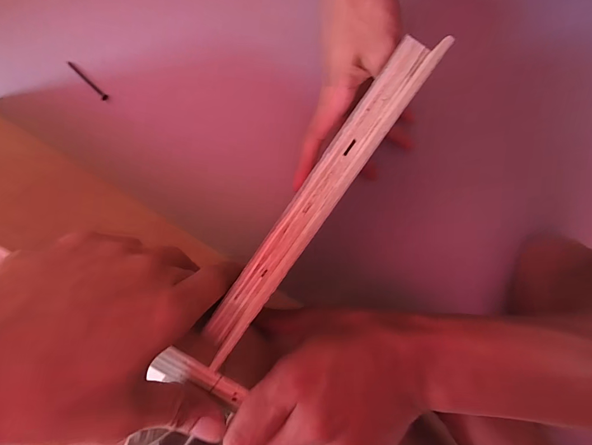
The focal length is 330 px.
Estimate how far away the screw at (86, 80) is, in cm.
32.3
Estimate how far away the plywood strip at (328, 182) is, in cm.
18.8
